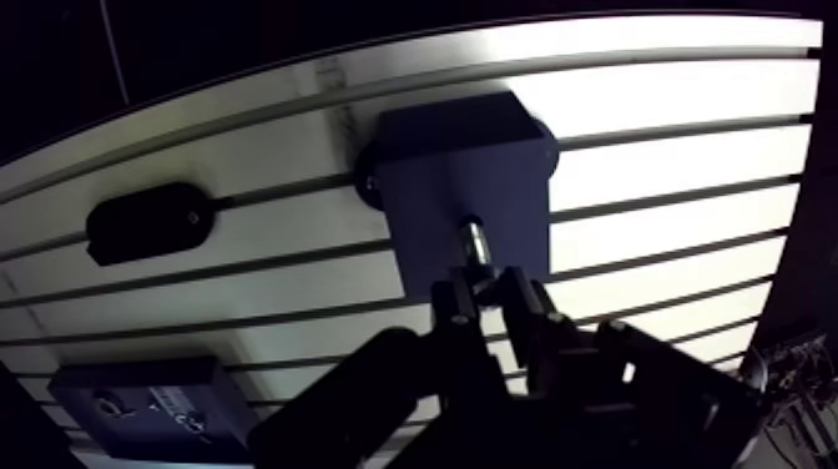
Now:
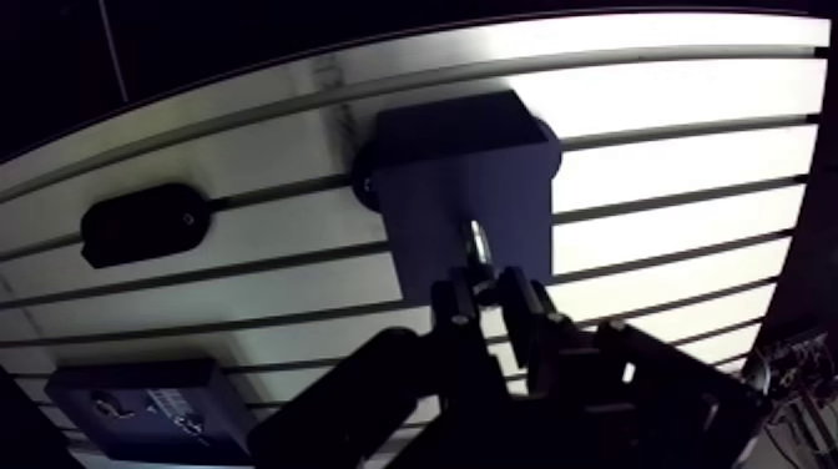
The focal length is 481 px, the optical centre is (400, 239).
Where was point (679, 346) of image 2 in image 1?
[676, 343]
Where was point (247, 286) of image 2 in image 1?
[250, 284]
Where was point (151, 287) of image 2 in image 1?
[155, 285]
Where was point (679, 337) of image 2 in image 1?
[677, 335]
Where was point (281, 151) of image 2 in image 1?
[284, 151]
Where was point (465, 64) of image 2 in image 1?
[463, 66]
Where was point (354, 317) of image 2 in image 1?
[357, 314]
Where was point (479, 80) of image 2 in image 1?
[478, 82]
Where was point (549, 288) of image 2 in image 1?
[548, 286]
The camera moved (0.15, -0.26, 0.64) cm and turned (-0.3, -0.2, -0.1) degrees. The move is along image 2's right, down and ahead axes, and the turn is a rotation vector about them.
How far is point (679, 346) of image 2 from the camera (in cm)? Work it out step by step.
Match in image 1: (676, 343)
Lens distortion: too large to triangulate
Depth ≈ 36.7 cm
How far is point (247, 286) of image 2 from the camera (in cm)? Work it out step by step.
Match in image 1: (250, 284)
Lens distortion: small
Without the rotation = (250, 284) rotated by (0.3, 0.2, 0.1) degrees = (252, 281)
Disparity in x = 252 − 247 = 5 px, too small to triangulate
Depth ≈ 32.0 cm
